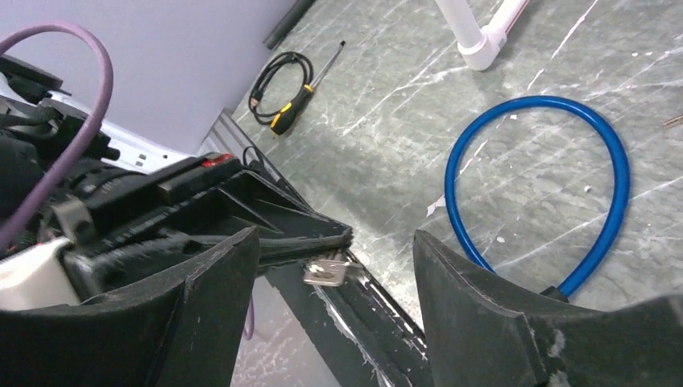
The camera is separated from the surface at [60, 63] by 56.5 cm.
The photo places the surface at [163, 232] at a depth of 17.0 cm.
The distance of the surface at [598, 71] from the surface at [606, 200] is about 14.0 cm.
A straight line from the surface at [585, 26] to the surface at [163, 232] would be 45.9 cm long.
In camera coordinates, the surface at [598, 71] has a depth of 36.2 cm.
